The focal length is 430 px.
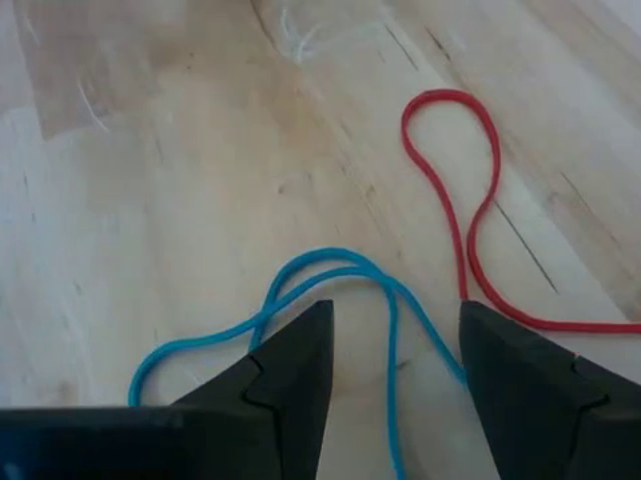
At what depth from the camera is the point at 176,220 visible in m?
0.137

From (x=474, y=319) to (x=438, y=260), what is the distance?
3.1 cm

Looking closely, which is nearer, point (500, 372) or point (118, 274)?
point (500, 372)

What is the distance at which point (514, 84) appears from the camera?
14.1 cm

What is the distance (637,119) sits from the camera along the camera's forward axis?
0.129 meters

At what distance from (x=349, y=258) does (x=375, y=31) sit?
9.2cm

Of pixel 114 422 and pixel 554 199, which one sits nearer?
pixel 114 422

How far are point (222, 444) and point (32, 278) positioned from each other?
123mm

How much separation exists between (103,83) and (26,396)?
0.359 ft

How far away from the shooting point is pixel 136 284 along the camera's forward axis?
0.426 feet

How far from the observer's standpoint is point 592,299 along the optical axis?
0.109 meters

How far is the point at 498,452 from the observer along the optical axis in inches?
3.16

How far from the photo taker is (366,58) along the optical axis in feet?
0.508

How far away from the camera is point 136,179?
0.146m

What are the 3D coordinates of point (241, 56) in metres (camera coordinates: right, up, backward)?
(-0.029, 0.068, -0.163)

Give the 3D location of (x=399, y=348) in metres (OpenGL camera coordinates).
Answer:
(0.021, -0.028, -0.111)

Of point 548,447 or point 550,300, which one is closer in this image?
point 548,447

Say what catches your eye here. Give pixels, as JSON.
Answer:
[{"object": "long red rubber band", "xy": [470, 228]}, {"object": "blue rubber band", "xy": [327, 267]}]
